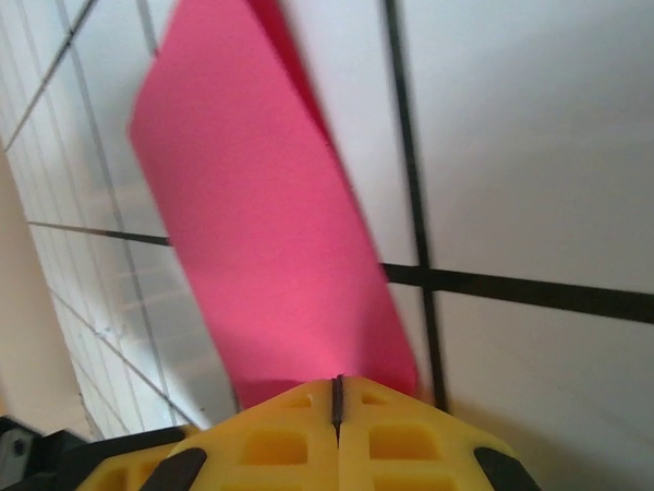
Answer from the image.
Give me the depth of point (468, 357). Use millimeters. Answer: 75 mm.
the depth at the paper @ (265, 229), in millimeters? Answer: 114 mm.
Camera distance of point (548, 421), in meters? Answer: 0.066 m.
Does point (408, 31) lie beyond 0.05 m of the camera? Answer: Yes.
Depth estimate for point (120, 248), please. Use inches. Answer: 9.6 in.
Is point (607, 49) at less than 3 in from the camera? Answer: Yes.
